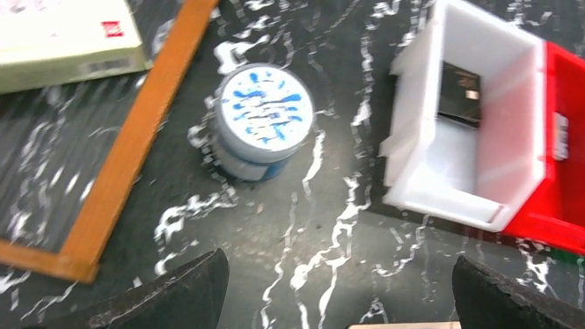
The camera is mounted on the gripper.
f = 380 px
Question: Tell me whether the red bin located at (581, 206) is left or right of the white bin located at (465, 171) in the image.
Answer: right

Question: Straight-line distance from the fingertips of the gripper to the blue-and-white round tin located at (263, 120): greater than 8 cm?
Answer: Yes

Question: Depth from the camera, the white bin located at (465, 171) as reference: is the blue-and-white round tin located at (263, 120) farther or closer?
Answer: closer

